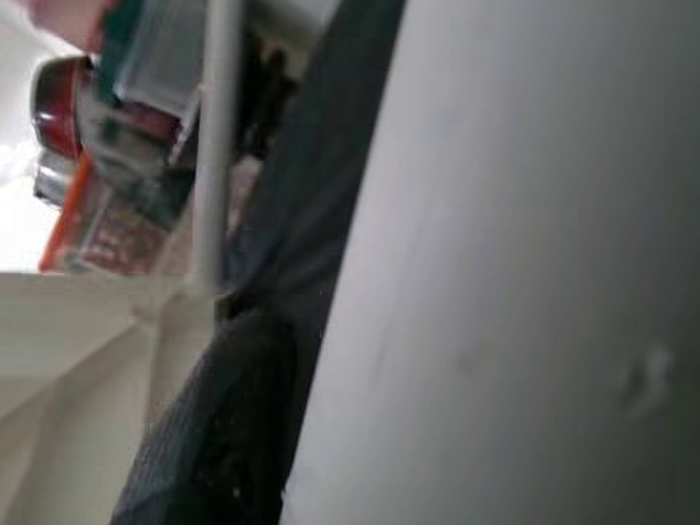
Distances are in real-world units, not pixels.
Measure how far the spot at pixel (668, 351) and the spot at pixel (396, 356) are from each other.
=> approx. 3.5 cm
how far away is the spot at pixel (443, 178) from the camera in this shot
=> approx. 7.8 cm
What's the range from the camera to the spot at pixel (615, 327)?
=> approx. 6.9 cm
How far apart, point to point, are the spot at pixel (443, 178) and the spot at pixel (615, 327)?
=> approx. 3.0 cm
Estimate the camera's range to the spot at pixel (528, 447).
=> approx. 7.4 cm
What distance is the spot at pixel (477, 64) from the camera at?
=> approx. 7.5 cm
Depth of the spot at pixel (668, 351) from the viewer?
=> approx. 6.9 cm
